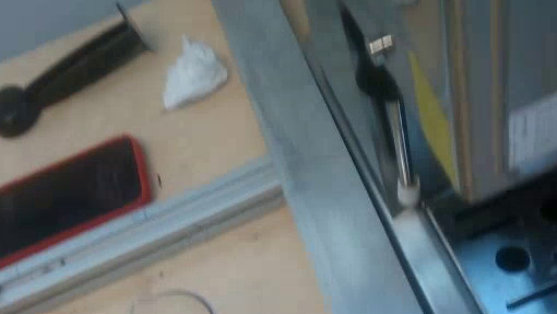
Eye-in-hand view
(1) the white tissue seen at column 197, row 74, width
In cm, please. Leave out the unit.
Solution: 4.0
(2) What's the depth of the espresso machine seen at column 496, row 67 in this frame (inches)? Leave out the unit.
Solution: 6.2
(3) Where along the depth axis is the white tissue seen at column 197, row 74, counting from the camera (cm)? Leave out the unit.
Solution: 54.8
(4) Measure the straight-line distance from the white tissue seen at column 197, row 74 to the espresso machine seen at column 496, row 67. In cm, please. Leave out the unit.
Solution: 42.7
